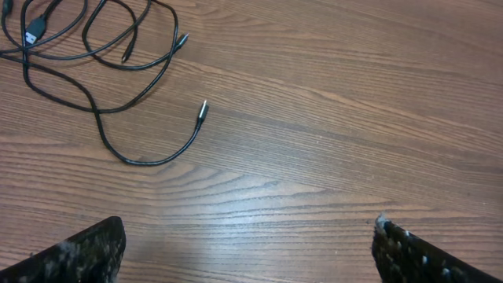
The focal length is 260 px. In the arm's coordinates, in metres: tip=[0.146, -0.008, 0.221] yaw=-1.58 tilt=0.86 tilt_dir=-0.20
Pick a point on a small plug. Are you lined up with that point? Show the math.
Small plug: at (35, 30)
Going straight down, the gripper lands at: (208, 241)
Gap right in the picture ≈ -0.261 m
Gap up in the picture ≈ 0.273 m
Picture right, in the arm's axes = (cos(yaw), sin(yaw)) = (cos(-1.58), sin(-1.58)) = (-0.009, -1.000)
Picture up, in the arm's axes = (-sin(yaw), cos(yaw)) = (1.000, -0.009)
Move = gap right · picture right + gap up · picture up = -0.261 · (-0.009, -1.000) + 0.273 · (1.000, -0.009) = (0.275, 0.259) m
Goal = tip + move = (0.146, -0.008) + (0.275, 0.259) = (0.421, 0.251) m
Length of the move = √(0.275² + 0.259²) = 0.378 m
Lined up (within 0.02 m)? 0.378 ≥ 0.02, so no
